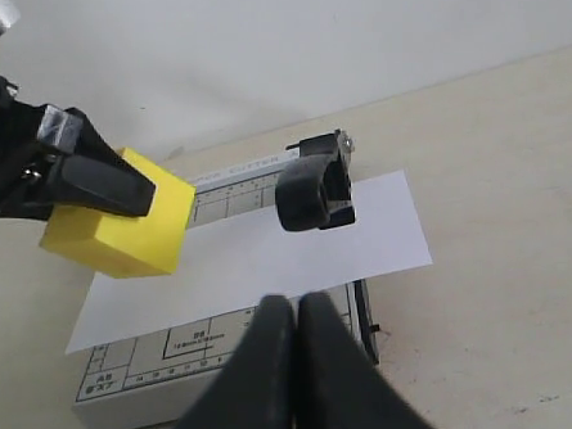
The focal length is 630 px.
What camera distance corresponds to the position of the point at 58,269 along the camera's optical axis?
606 millimetres

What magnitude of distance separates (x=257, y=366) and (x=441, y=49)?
1.960ft

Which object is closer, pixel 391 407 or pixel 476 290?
pixel 391 407

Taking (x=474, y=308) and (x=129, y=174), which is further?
(x=474, y=308)

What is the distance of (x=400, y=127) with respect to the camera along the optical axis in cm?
61.3

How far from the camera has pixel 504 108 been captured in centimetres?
57.8

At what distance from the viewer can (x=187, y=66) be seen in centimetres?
65.0

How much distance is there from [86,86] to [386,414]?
25.49 inches

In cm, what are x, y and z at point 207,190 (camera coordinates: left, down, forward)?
(6.9, -2.1, 55.7)

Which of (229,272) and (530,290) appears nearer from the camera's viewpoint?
(530,290)

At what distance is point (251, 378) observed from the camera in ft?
0.286

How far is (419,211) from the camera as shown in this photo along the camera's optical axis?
49.6 centimetres

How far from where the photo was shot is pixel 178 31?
62.5 centimetres

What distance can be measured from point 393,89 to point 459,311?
0.326 meters

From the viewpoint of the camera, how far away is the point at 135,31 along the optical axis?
626 mm

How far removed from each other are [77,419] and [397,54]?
17.31 inches

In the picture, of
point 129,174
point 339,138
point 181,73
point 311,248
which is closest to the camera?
point 129,174

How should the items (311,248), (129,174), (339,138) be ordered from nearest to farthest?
(129,174) < (311,248) < (339,138)

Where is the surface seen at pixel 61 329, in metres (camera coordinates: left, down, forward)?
(0.182, 0.092, 0.527)

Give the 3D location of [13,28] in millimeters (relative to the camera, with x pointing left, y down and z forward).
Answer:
(270, -185, 627)

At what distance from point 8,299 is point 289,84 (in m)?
0.341

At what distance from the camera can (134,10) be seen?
2.010 feet

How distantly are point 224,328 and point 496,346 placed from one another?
16.3 centimetres
